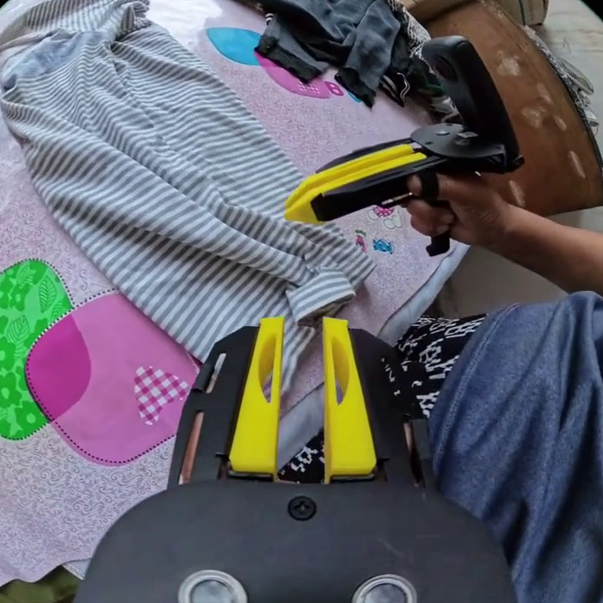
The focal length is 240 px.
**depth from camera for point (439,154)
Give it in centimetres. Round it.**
13 centimetres

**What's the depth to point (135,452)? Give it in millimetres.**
151 millimetres

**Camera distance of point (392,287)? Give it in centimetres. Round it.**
36 centimetres

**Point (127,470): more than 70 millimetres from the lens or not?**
Yep

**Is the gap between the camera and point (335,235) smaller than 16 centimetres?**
Nope

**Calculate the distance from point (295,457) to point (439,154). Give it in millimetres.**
320 millimetres

